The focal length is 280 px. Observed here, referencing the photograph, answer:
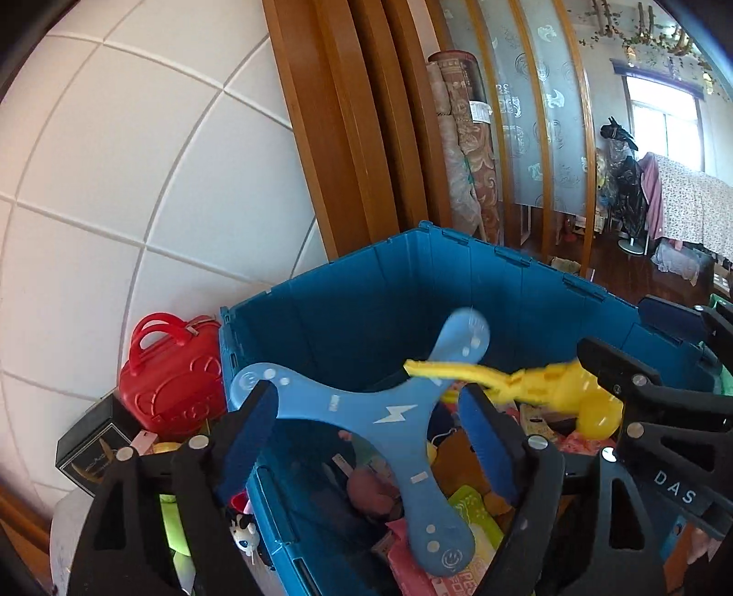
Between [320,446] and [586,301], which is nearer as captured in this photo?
[586,301]

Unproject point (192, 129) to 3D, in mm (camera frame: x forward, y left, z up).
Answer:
(457, 398, 417)

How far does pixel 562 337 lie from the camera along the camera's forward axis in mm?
306

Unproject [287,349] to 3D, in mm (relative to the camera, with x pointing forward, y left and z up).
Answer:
(478, 136, -70)

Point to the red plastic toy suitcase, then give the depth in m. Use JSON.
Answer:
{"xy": [176, 371], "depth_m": 0.455}

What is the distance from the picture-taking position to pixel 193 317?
2.000 feet

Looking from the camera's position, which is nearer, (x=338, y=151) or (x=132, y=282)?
(x=132, y=282)

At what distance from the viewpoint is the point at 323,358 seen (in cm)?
51.7

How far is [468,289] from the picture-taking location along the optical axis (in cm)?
45.0

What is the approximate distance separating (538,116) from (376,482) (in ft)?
4.33

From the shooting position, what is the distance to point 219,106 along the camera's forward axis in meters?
0.47

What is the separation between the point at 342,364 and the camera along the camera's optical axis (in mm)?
540

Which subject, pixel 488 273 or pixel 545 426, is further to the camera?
pixel 488 273

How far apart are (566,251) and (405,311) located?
2.65m

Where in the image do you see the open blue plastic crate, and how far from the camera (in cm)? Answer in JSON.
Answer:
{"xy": [366, 294], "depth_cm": 51.3}

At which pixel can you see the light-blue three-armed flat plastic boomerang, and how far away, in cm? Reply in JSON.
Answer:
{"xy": [390, 426], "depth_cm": 19.0}

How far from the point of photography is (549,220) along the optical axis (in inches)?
40.04

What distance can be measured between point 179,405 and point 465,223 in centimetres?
101.2

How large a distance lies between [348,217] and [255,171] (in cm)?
27.3

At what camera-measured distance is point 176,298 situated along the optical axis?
567mm
